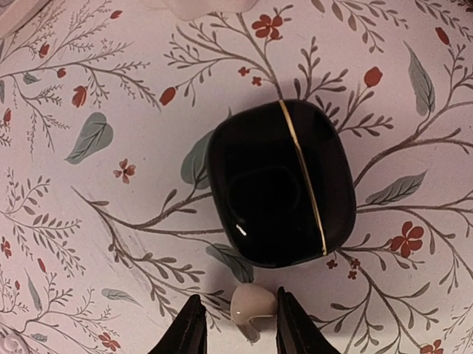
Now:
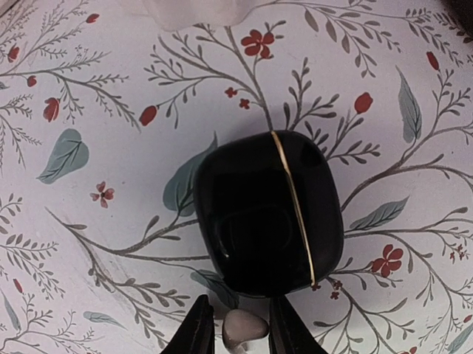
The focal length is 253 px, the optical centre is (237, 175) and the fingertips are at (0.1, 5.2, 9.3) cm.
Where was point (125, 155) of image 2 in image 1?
[146, 134]
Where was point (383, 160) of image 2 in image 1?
[397, 133]
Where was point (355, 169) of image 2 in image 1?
[368, 141]
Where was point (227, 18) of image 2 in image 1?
[238, 6]
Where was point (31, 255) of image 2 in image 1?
[55, 234]
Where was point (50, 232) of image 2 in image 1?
[75, 210]
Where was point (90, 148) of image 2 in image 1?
[114, 129]
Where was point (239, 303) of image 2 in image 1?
[254, 277]
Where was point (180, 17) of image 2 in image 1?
[195, 7]
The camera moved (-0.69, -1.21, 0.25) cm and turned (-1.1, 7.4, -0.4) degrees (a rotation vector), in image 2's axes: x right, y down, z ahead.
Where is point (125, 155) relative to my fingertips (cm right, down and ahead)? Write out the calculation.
Same point in image 1: (146, 134)
Lens distortion: small
Without the rotation = (146, 134) rotated by (1.1, -7.4, 0.4) degrees = (107, 126)
Parallax in y = 126 - 155 = -29 px
Pixels from centre = 126 - 175 = -49 px
Depth = (focal length × move down - pixels from centre × move ahead) / parallax = (253 × (-1.21) - (-49) × 0.25) / (-29) = (-306.13 - (-12.25)) / (-29) = -293.88 / (-29) = 10.1 cm
Right of the camera ≈ -4.8 cm
Down from the camera ≈ -0.8 cm
From the fingertips = (right, down, depth) - fingertips = (-4.8, -0.8, 10.1) - (0.1, 5.2, 9.3) = (-4.9, -6.0, 0.8) cm
Between the fingers? no
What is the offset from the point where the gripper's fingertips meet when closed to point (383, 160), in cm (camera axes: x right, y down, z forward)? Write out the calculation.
Same point in image 1: (397, 133)
Lens distortion: too large to triangulate
Depth by eye ≈ 9.0 cm
Right of the camera ≈ 5.9 cm
Down from the camera ≈ -0.6 cm
From the fingertips = (right, down, depth) - fingertips = (5.9, -0.6, 9.0) - (0.1, 5.2, 9.3) = (5.8, -5.8, -0.3) cm
Between the fingers? no
